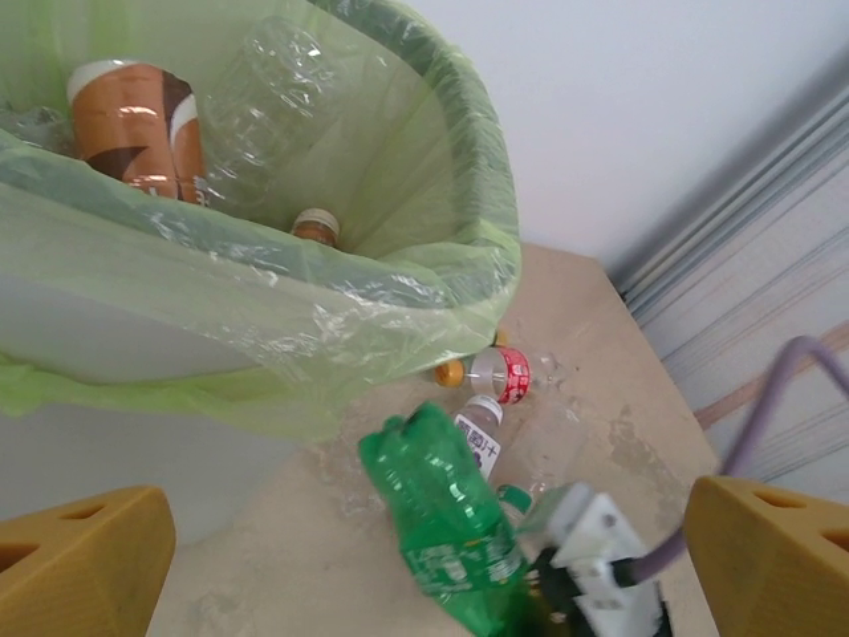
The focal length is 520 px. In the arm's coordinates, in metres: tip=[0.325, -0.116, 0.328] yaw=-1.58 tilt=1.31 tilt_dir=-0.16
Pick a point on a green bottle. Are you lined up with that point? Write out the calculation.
Green bottle: at (458, 547)
Spot straight below the gripper: below the picture
Gap right in the picture ≈ 0.101 m
Gap up in the picture ≈ 0.065 m
Picture right, in the arm's axes = (cos(yaw), sin(yaw)) = (cos(-1.58), sin(-1.58)) = (-0.009, -1.000)
Picture up, in the arm's axes = (-sin(yaw), cos(yaw)) = (1.000, -0.009)
Move = gap right · picture right + gap up · picture up = 0.101 · (-0.009, -1.000) + 0.065 · (1.000, -0.009) = (0.064, -0.102) m
New position = tip + move = (0.325, -0.116) + (0.064, -0.102) = (0.389, -0.218) m
Distance to move = √(0.064² + (-0.102)²) = 0.120 m
Lined up (within 0.02 m)? 0.120 ≥ 0.02, so no
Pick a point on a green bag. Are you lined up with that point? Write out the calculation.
Green bag: at (411, 169)
Spot straight below the gripper: below the picture
Gap right in the picture ≈ 0.018 m
Gap up in the picture ≈ 0.216 m
Picture right, in the arm's axes = (cos(yaw), sin(yaw)) = (cos(-1.58), sin(-1.58)) = (-0.009, -1.000)
Picture up, in the arm's axes = (-sin(yaw), cos(yaw)) = (1.000, -0.009)
Move = gap right · picture right + gap up · picture up = 0.018 · (-0.009, -1.000) + 0.216 · (1.000, -0.009) = (0.216, -0.020) m
New position = tip + move = (0.325, -0.116) + (0.216, -0.020) = (0.541, -0.136) m
Distance to move = √(0.216² + (-0.020)²) = 0.217 m
Lined up (within 0.02 m)? 0.217 ≥ 0.02, so no
